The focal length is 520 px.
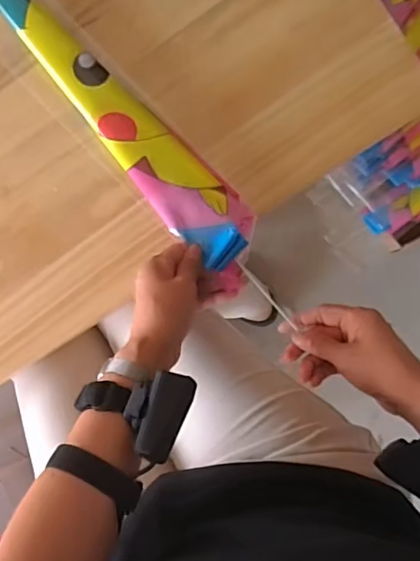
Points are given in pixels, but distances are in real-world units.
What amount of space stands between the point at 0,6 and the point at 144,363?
0.41m

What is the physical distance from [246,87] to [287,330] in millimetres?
259

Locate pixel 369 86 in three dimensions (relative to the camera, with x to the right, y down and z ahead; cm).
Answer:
(15.8, -19.1, 57.0)

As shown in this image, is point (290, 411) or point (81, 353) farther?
point (81, 353)

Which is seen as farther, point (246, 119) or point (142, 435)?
point (246, 119)

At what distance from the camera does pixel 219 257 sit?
20.46 inches

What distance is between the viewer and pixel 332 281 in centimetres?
105.3

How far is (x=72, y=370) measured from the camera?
1.891 ft

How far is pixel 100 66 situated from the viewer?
556 millimetres

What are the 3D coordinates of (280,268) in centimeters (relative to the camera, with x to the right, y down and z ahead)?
(13.3, -1.9, 101.7)

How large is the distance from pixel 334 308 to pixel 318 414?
110mm

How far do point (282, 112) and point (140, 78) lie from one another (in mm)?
153

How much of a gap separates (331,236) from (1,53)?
25.71 inches

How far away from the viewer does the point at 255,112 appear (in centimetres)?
57.9

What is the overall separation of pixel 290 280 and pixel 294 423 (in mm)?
544

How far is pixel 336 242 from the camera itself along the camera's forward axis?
102.7 cm

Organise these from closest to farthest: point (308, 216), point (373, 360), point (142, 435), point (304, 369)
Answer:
point (142, 435) → point (373, 360) → point (304, 369) → point (308, 216)

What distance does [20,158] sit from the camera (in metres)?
0.57

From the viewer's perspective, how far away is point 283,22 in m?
0.59

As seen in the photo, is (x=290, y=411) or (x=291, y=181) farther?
(x=291, y=181)

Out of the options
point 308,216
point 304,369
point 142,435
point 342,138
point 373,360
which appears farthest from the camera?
point 308,216

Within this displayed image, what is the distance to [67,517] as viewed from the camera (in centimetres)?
33.6

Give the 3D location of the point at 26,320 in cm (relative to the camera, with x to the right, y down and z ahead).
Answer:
(-20.2, 4.4, 56.0)
